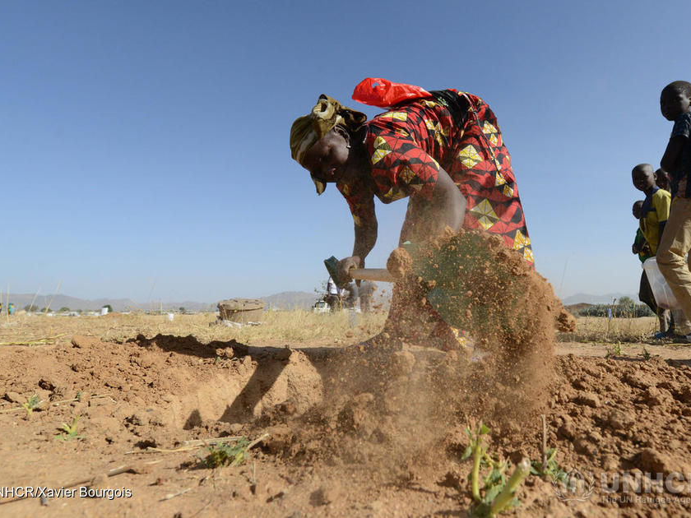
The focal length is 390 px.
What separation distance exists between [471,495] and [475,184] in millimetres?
1562

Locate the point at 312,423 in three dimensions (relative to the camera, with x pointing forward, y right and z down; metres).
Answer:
(1.33, -0.11, 0.56)

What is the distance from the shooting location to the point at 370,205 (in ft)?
8.45

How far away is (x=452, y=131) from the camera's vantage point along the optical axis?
7.19 ft

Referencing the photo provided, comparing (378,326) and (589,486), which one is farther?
(378,326)

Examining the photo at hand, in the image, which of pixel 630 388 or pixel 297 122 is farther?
pixel 297 122

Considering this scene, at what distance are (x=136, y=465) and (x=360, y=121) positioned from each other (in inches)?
75.7

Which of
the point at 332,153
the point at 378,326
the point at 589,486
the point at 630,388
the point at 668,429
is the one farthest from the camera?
the point at 378,326

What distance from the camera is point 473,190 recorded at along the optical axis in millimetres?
2090

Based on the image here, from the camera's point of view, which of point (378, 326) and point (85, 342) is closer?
point (85, 342)

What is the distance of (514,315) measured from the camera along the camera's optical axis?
139 centimetres

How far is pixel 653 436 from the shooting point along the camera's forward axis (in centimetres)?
111

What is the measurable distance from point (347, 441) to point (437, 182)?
1.16 metres

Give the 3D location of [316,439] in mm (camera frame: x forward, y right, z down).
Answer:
(1209, -92, 560)

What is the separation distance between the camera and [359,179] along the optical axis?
7.73 feet

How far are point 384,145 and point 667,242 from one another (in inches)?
98.5

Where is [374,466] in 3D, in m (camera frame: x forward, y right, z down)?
(1.07, 0.08, 0.57)

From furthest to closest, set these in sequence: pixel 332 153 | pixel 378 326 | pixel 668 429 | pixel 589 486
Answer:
pixel 378 326 > pixel 332 153 > pixel 668 429 > pixel 589 486

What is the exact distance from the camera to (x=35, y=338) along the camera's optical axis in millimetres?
3172

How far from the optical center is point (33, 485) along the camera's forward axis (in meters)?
1.02

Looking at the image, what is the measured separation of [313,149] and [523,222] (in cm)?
122

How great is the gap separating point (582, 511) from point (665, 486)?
0.23 metres

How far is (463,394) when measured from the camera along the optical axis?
1298mm
